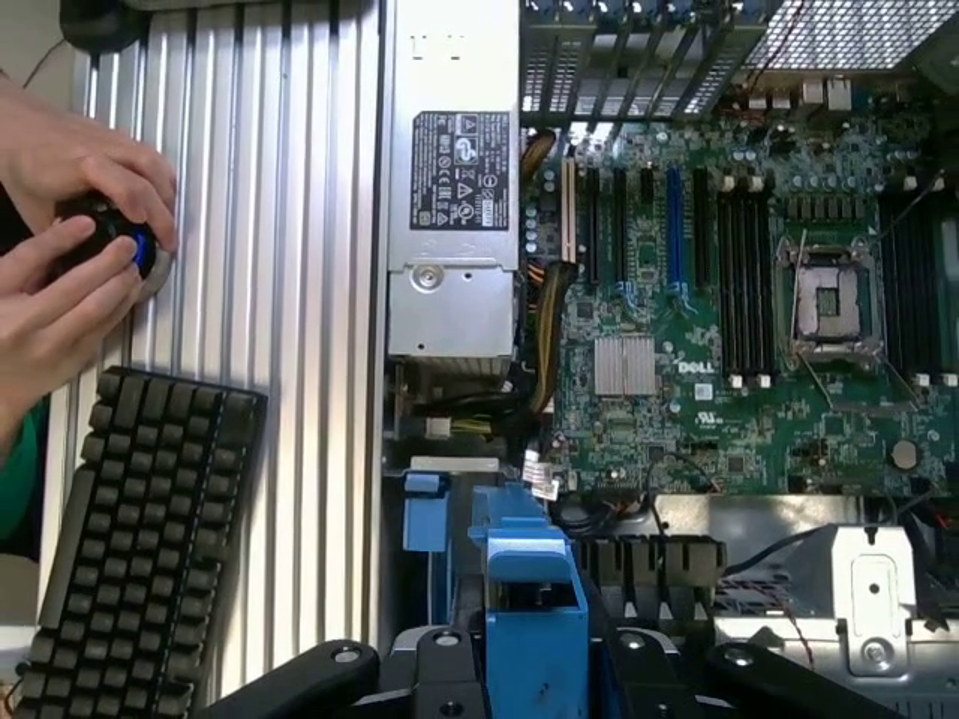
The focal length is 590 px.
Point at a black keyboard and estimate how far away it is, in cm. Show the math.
Pixel: (143, 541)
Opposite edges: (60, 536), (219, 576)
Apparent span = sqrt((219 - 60)^2 + (576 - 536)^2) = 164 px
Physical span: about 11.9 cm
Distance = focal length * physical span / apparent span = 590 * 11.9 / 164 = 42.8 cm
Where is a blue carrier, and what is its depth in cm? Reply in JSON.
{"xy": [526, 575], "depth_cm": 11.0}
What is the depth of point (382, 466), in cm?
28.8
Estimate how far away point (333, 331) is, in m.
0.466
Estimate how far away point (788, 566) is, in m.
0.386
